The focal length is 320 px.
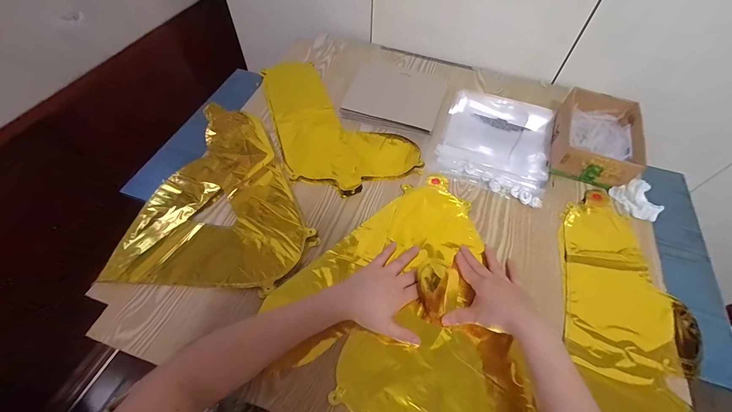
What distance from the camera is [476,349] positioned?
42.9 cm

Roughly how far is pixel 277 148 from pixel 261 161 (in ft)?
0.137

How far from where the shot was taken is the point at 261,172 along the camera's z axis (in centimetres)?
58.0

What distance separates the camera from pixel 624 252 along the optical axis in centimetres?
49.4

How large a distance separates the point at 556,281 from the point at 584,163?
0.239 metres

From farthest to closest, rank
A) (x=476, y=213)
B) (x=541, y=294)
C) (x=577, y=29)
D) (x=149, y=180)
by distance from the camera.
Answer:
1. (x=577, y=29)
2. (x=149, y=180)
3. (x=476, y=213)
4. (x=541, y=294)

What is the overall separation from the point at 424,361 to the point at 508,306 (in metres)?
0.130

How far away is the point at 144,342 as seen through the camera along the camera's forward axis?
1.379ft

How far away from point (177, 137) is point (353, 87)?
36.7cm

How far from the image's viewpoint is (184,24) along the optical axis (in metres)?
0.928

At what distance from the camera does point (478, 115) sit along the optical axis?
26.57 inches

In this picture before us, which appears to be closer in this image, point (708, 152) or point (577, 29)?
point (577, 29)

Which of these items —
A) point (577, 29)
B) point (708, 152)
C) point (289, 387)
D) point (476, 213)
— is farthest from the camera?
point (708, 152)

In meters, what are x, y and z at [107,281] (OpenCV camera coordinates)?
(-0.368, 0.108, 0.455)

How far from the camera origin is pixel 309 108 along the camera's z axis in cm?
67.9

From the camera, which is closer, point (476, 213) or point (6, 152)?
point (476, 213)

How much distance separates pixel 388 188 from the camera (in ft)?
1.874

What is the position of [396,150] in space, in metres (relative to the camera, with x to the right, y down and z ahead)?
(0.059, -0.108, 0.617)

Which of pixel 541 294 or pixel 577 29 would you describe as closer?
pixel 541 294

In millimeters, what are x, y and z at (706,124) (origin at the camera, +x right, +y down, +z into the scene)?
(828, -197, 775)

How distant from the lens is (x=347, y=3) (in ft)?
4.339

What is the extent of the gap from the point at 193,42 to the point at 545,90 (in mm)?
969

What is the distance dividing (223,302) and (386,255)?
0.243 m
